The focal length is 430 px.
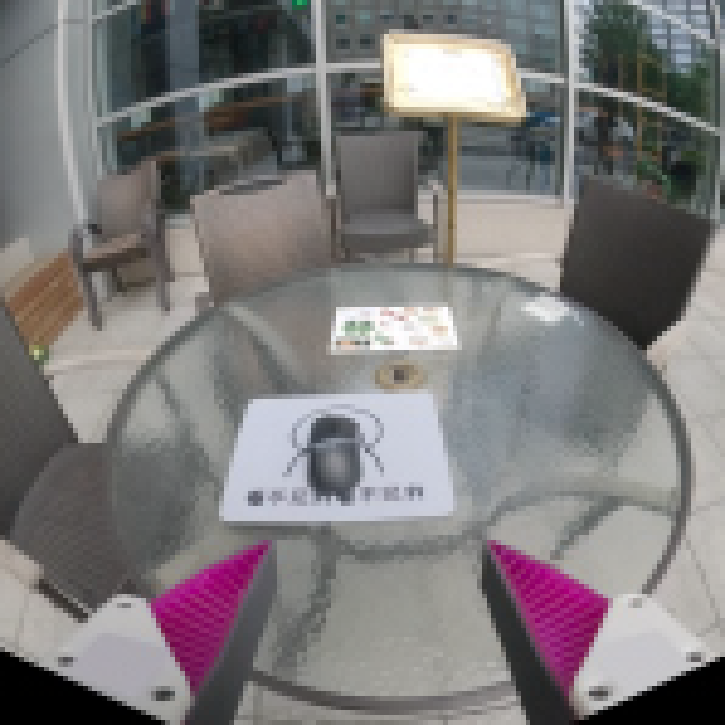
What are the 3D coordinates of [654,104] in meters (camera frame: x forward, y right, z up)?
(2.358, 2.397, 2.198)

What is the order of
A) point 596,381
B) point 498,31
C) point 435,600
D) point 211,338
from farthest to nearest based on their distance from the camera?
1. point 498,31
2. point 211,338
3. point 596,381
4. point 435,600

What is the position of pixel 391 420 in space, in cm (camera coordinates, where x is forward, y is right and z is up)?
(56.5, 3.9, -7.7)

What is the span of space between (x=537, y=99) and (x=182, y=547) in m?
3.50

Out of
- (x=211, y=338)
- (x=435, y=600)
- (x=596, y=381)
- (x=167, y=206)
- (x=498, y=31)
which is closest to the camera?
(x=435, y=600)

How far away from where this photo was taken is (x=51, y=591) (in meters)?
0.51

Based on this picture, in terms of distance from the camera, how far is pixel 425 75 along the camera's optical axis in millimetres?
1076

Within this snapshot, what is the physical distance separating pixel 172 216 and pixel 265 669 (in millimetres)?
3459

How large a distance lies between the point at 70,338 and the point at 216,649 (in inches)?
123.50

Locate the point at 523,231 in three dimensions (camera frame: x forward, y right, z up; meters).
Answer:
(3.087, 1.257, 1.050)

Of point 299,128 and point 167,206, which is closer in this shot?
point 299,128

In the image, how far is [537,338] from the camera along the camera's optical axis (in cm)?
71.8

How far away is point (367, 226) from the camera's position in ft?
7.88

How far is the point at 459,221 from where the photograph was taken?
301.8cm

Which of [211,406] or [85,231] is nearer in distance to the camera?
[211,406]

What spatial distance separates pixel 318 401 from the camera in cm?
60.6

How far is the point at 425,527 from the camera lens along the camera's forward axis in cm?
42.8

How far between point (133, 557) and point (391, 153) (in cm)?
263.0

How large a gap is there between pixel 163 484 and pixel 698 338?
2970 millimetres

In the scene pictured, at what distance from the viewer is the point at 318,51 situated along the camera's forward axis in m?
2.27

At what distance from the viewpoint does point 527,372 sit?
63.8 cm

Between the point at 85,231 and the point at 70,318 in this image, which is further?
the point at 70,318

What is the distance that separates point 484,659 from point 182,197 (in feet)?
11.49
